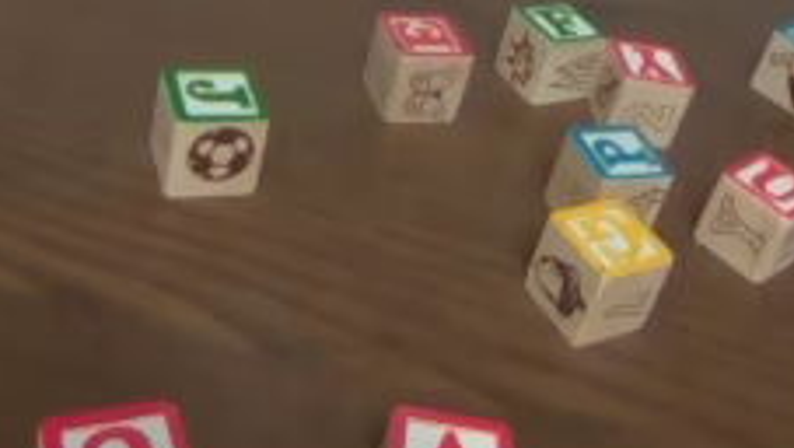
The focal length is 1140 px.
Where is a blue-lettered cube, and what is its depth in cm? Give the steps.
Location: (613, 166)
Edges: (558, 162), (672, 178)
Size in pixels = sqrt((672 - 558)^2 + (178 - 162)^2) = 115 px
Real size ≈ 3.9 cm
Depth = focal length * real size / size in pixels = 1140 * 3.9 / 115 = 38.7 cm
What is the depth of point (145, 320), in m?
0.318
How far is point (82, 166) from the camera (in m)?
0.365
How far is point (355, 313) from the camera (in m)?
0.339
